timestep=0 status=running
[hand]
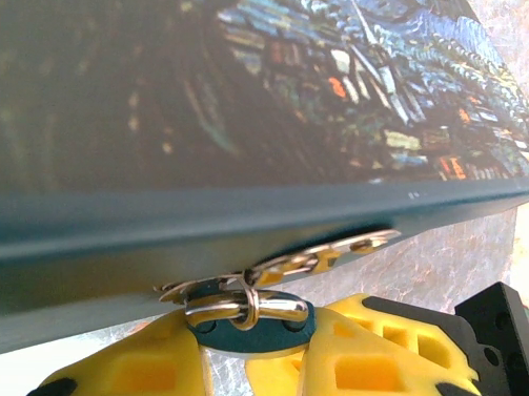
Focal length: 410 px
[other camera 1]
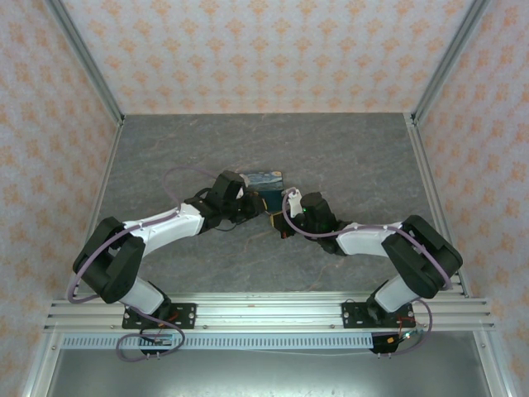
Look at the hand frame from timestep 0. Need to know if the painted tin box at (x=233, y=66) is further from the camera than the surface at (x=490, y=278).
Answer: nope
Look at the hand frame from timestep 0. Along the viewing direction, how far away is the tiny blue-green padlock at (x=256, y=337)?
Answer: about 0.081 m
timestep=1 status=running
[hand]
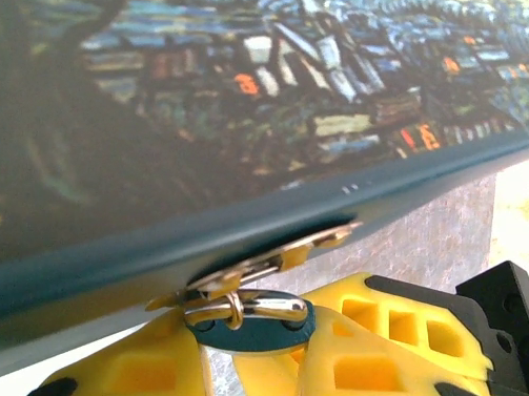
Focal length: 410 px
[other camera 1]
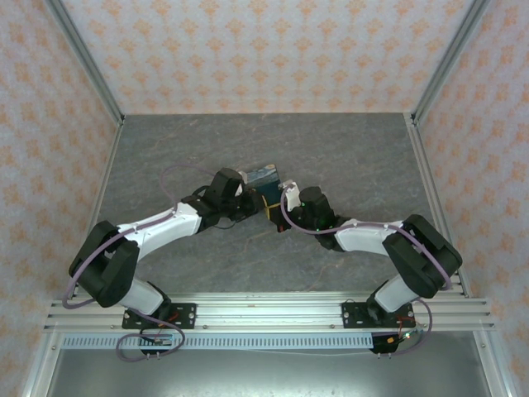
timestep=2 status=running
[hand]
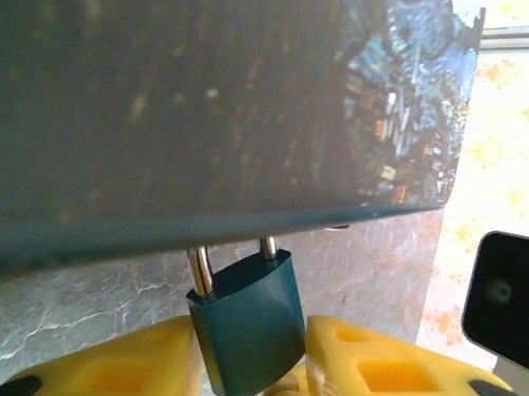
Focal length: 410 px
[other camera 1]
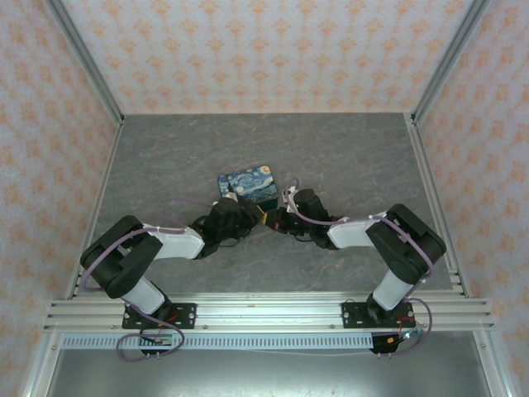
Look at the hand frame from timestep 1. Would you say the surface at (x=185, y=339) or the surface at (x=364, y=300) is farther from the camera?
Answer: the surface at (x=364, y=300)
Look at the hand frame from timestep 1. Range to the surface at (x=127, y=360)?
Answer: about 0.071 m
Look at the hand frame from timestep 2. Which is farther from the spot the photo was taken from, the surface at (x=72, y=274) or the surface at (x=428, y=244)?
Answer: the surface at (x=428, y=244)
